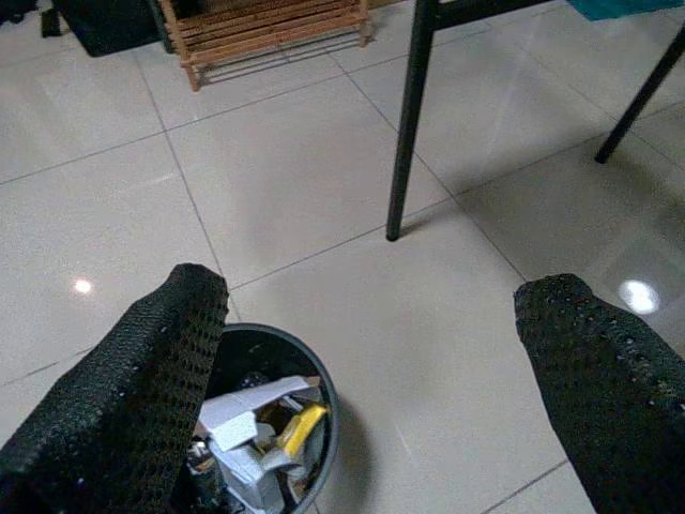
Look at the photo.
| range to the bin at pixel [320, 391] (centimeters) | 52.9 |
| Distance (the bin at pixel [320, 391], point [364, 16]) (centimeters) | 101.3 |
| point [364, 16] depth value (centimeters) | 114.8 |
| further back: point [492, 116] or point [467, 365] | point [492, 116] |
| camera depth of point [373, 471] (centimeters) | 66.0 |
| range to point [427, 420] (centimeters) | 69.9 |
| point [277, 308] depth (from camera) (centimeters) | 81.1 |
